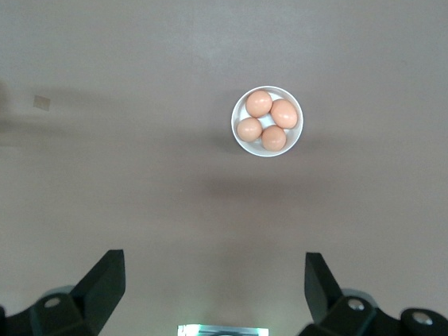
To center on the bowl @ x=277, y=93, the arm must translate right.
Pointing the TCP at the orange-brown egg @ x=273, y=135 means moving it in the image up.
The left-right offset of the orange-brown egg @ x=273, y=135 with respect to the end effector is 7.5cm to the right.
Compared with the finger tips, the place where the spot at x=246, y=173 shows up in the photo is higher.
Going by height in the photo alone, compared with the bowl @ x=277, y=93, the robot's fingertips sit lower.
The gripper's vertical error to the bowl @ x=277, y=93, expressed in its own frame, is 10.9cm up.
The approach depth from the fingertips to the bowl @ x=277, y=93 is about 39.2cm.
